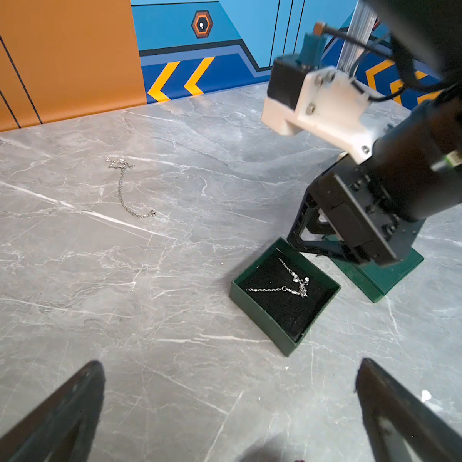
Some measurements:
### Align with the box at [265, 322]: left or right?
right

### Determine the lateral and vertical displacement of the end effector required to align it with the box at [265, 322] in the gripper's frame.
3.2 cm to the right, 10.4 cm down

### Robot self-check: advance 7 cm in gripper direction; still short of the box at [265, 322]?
Yes

